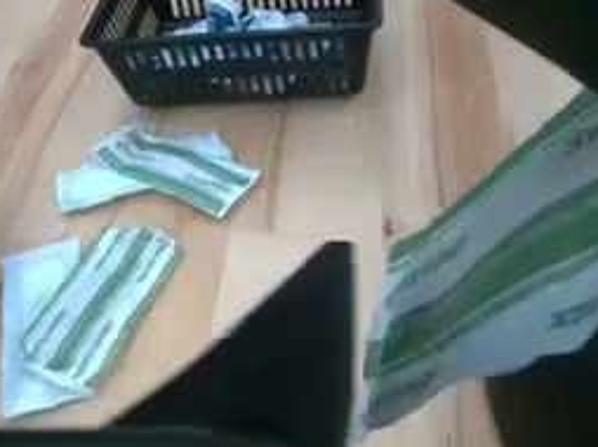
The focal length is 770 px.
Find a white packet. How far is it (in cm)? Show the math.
Pixel: (85, 321)
Opposite edges: (47, 379), (148, 228)
Size in pixels = √((148 - 47)² + (379 - 228)²) = 182 px
Real size ≈ 7.8 cm
Depth = focal length × real size / size in pixels = 770 × 7.8 / 182 = 33.0 cm
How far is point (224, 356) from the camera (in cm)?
7.0
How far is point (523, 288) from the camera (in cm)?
7.5
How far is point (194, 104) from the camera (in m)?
0.43
